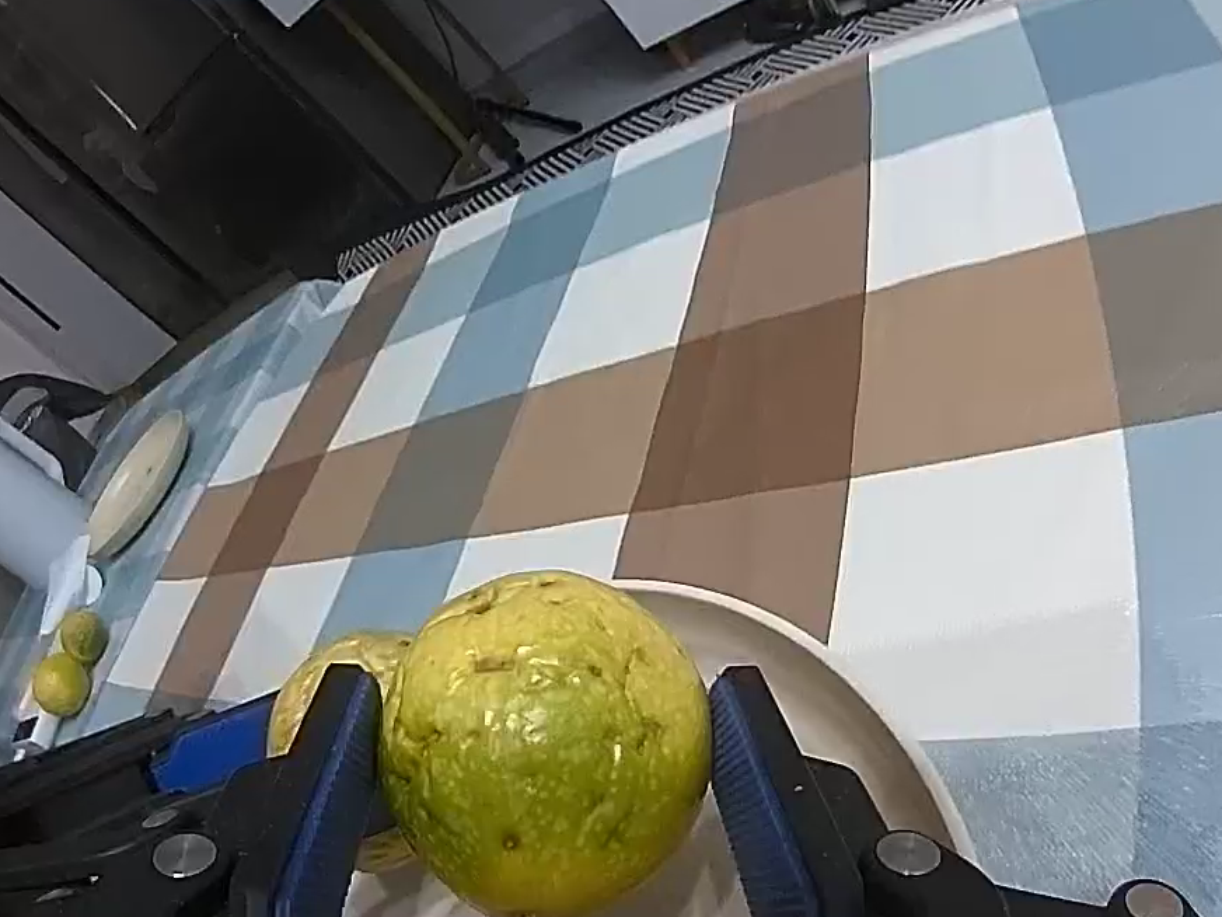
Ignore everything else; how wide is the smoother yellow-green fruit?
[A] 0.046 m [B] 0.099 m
A
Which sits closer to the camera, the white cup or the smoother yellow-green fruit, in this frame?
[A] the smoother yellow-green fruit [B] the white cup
A
